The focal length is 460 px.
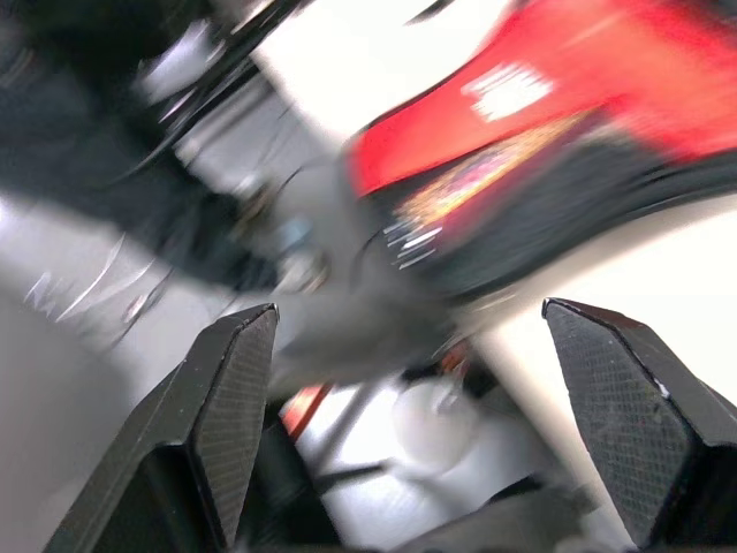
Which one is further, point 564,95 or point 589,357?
point 564,95

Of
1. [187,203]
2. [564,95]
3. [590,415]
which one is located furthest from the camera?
[187,203]

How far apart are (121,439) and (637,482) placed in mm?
78

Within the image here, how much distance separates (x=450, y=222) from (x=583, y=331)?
12.0cm

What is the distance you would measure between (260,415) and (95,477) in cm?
4.1

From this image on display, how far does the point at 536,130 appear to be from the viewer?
203 mm

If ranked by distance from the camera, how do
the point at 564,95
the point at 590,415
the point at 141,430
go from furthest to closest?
the point at 564,95, the point at 590,415, the point at 141,430

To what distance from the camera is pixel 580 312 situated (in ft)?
0.298

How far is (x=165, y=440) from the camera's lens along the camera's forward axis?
5.8 centimetres

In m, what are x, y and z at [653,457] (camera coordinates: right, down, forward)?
(0.044, 0.027, 0.067)

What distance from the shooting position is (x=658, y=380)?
0.067 metres

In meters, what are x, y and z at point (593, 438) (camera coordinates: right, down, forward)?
(0.044, 0.031, 0.085)

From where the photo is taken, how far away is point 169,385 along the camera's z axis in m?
0.069

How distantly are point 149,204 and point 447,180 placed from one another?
82.0 cm

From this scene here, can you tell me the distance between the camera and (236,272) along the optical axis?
946mm

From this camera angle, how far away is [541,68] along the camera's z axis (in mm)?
217

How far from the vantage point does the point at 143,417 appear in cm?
6.4

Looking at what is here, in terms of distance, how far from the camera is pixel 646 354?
0.072 m

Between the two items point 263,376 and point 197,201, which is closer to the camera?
point 263,376

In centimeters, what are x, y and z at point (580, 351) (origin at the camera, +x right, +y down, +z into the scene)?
(4.4, 1.5, 9.0)

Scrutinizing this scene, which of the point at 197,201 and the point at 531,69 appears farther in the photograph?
the point at 197,201

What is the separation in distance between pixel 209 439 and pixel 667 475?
6.6cm
